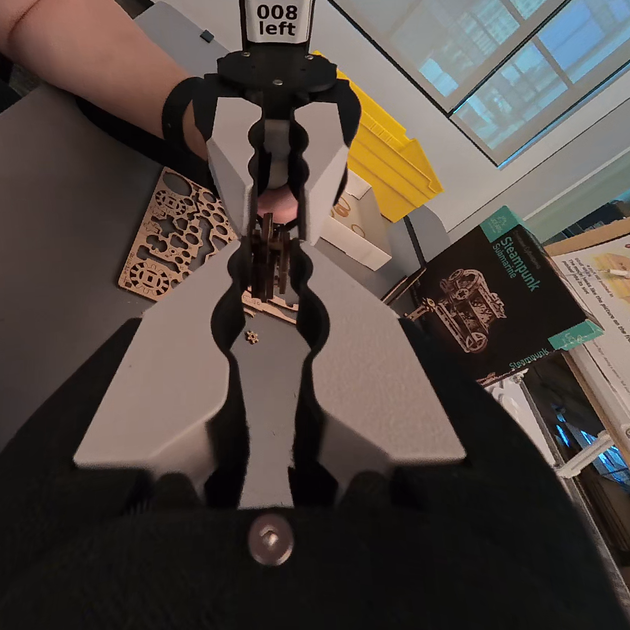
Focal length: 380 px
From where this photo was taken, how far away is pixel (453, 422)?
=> about 75 millimeters
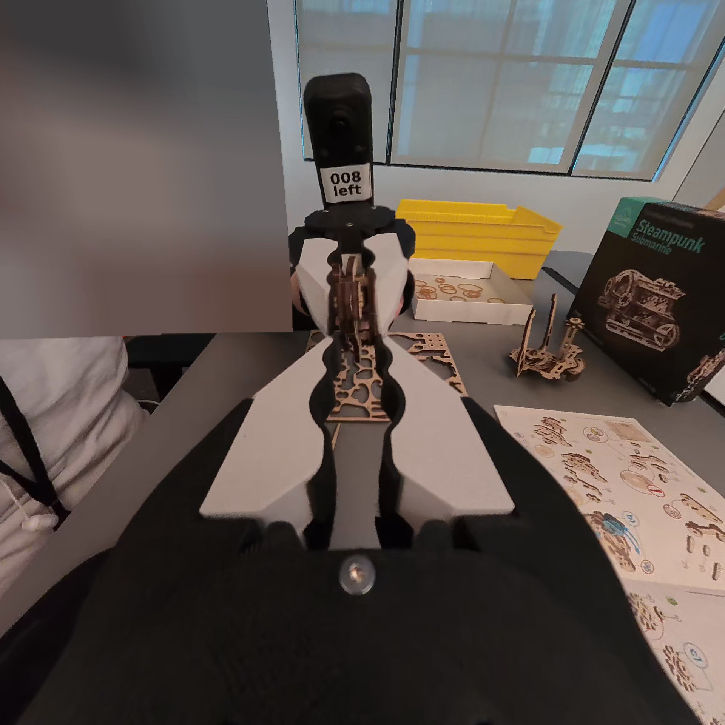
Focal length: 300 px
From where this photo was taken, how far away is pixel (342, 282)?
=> about 134 millimeters
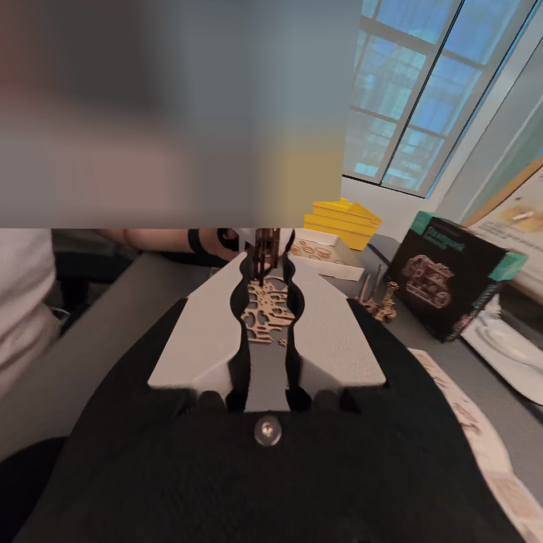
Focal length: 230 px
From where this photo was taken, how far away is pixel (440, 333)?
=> about 385 millimeters
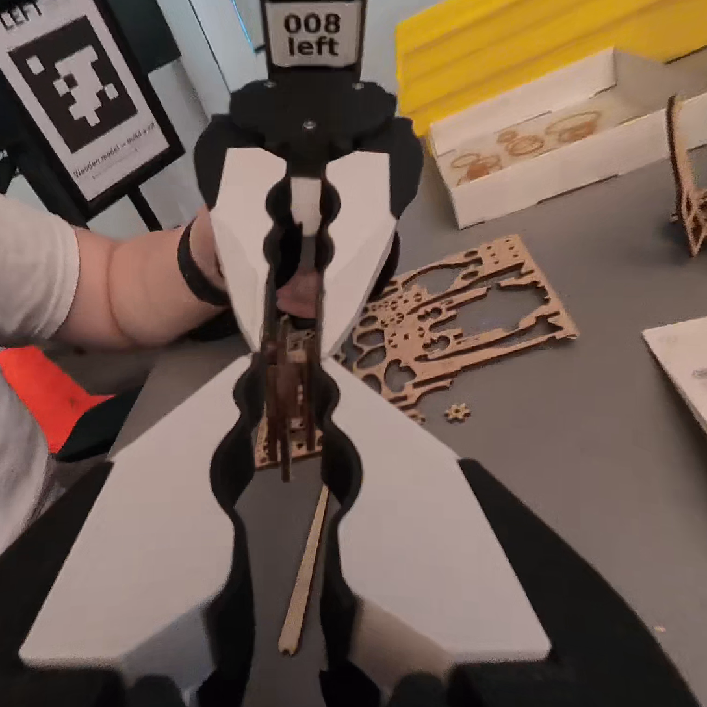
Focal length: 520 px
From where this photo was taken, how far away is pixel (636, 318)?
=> about 284 millimeters
